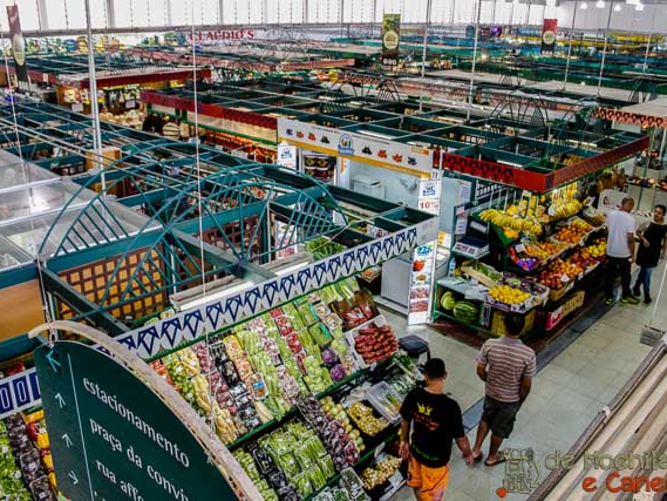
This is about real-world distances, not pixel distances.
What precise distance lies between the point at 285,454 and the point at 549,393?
3892 mm

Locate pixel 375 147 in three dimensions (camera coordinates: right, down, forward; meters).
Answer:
(0.62, -1.52, 8.92)

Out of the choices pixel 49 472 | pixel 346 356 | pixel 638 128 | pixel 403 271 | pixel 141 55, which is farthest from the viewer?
pixel 141 55

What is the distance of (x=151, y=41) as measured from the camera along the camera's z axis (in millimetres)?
30928

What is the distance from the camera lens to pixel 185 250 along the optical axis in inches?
204

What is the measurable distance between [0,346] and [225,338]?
7.53 feet

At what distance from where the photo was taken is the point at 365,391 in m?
6.13

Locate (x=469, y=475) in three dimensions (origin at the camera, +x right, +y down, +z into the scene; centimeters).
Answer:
(138, 229, 614)

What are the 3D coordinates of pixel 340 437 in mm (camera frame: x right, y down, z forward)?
(64, 1706, 5535)

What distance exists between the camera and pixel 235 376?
5.47 m

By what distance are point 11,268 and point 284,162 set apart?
6879 millimetres

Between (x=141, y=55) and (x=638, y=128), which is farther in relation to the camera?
(x=141, y=55)

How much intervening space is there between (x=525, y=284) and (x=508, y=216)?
41.0 inches

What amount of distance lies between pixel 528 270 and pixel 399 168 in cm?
243

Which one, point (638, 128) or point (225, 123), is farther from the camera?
point (638, 128)

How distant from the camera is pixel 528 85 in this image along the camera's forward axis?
14.1 meters

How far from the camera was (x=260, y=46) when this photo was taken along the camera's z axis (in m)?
23.4

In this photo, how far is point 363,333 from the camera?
6364mm

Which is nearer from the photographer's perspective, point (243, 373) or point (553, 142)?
point (243, 373)

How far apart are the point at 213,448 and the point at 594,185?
38.9 feet

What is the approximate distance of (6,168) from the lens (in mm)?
7145

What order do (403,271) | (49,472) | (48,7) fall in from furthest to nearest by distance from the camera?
(48,7)
(403,271)
(49,472)

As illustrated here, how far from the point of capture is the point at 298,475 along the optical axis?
5215 millimetres
